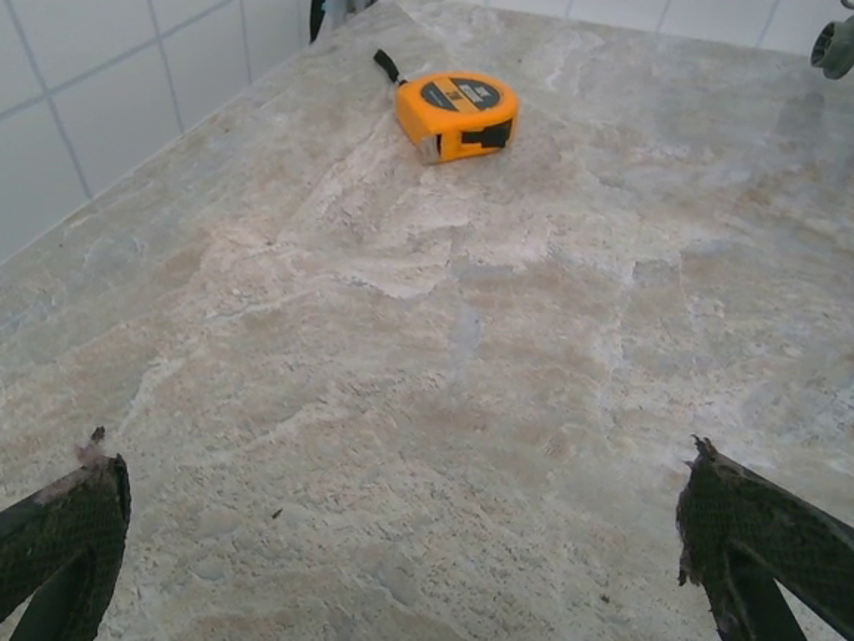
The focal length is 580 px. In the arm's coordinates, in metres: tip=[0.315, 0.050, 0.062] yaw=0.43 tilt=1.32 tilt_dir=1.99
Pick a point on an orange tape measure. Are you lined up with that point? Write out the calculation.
Orange tape measure: pixel (455, 112)
Spot straight below the gripper: (395, 616)
Error right in the picture ≈ 0.029 m
Error up in the picture ≈ 0.216 m
Picture right, in the arm's axes = (cos(yaw), sin(yaw)) = (cos(0.43), sin(0.43)) = (0.909, 0.417)
Picture up, in the arm's axes = (-sin(yaw), cos(yaw)) = (-0.417, 0.909)
Move = error right · picture right + error up · picture up = 0.029 · (0.909, 0.417) + 0.216 · (-0.417, 0.909) = (-0.064, 0.208) m
New position = tip + move = (0.315, 0.050) + (-0.064, 0.208) = (0.251, 0.258) m
Length of the move = √((-0.064)² + 0.208²) = 0.218 m
Lined up (within 0.02 m)? 0.218 ≥ 0.02, so no
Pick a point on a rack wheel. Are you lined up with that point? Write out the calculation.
Rack wheel: pixel (842, 43)
Spot straight below the gripper: (395, 616)
Error right in the picture ≈ 0.262 m
Error up in the picture ≈ 0.298 m
Picture right, in the arm's axes = (cos(yaw), sin(yaw)) = (cos(0.43), sin(0.43)) = (0.909, 0.417)
Picture up, in the arm's axes = (-sin(yaw), cos(yaw)) = (-0.417, 0.909)
Move = error right · picture right + error up · picture up = 0.262 · (0.909, 0.417) + 0.298 · (-0.417, 0.909) = (0.114, 0.380) m
New position = tip + move = (0.315, 0.050) + (0.114, 0.380) = (0.429, 0.430) m
Length of the move = √(0.114² + 0.380²) = 0.397 m
Lined up (within 0.02 m)? 0.397 ≥ 0.02, so no
